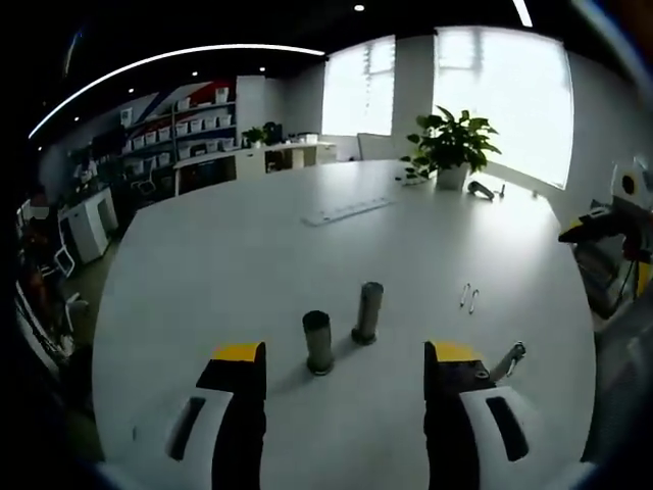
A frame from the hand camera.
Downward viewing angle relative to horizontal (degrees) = 30
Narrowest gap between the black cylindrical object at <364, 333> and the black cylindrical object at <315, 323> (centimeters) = 3.4
